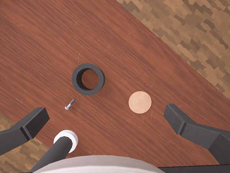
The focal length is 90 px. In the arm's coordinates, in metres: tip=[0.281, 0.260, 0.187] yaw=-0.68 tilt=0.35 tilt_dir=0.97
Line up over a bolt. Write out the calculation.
Bolt: at (69, 104)
Spot straight below the gripper: (113, 85)
Gap right in the picture ≈ -0.167 m
Gap up in the picture ≈ -0.072 m
Picture right, in the arm's axes = (cos(yaw), sin(yaw)) = (cos(-0.68), sin(-0.68)) = (0.778, -0.629)
Picture up, in the arm's axes = (-sin(yaw), cos(yaw)) = (0.629, 0.778)
Move = gap right × picture right + gap up × picture up = -0.167 × (0.778, -0.629) + (-0.072) × (0.629, 0.778) = (-0.175, 0.049) m
Goal = tip + move = (0.281, 0.260) + (-0.175, 0.049) = (0.106, 0.309) m
Distance to move = √((-0.175)² + 0.049²) = 0.182 m
Lined up before the move (within 0.02 m)? 0.182 ≥ 0.02, so no
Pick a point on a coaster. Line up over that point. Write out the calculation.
Coaster: at (139, 102)
Spot straight below the gripper: (113, 85)
Gap right in the picture ≈ 0.104 m
Gap up in the picture ≈ -0.068 m
Picture right, in the arm's axes = (cos(yaw), sin(yaw)) = (cos(-0.68), sin(-0.68)) = (0.778, -0.629)
Picture up, in the arm's axes = (-sin(yaw), cos(yaw)) = (0.629, 0.778)
Move = gap right × picture right + gap up × picture up = 0.104 × (0.778, -0.629) + (-0.068) × (0.629, 0.778) = (0.038, -0.118) m
Goal = tip + move = (0.281, 0.260) + (0.038, -0.118) = (0.319, 0.142) m
Distance to move = √(0.038² + (-0.118)²) = 0.124 m
Lined up before the move (within 0.02 m)? 0.124 ≥ 0.02, so no
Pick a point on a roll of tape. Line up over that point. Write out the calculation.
Roll of tape: at (78, 80)
Spot straight below the gripper: (113, 85)
Gap right in the picture ≈ -0.122 m
Gap up in the picture ≈ 0.020 m
Picture right, in the arm's axes = (cos(yaw), sin(yaw)) = (cos(-0.68), sin(-0.68)) = (0.778, -0.629)
Picture up, in the arm's axes = (-sin(yaw), cos(yaw)) = (0.629, 0.778)
Move = gap right × picture right + gap up × picture up = -0.122 × (0.778, -0.629) + 0.020 × (0.629, 0.778) = (-0.082, 0.092) m
Goal = tip + move = (0.281, 0.260) + (-0.082, 0.092) = (0.199, 0.352) m
Distance to move = √((-0.082)² + 0.092²) = 0.123 m
Lined up before the move (within 0.02 m)? 0.123 ≥ 0.02, so no
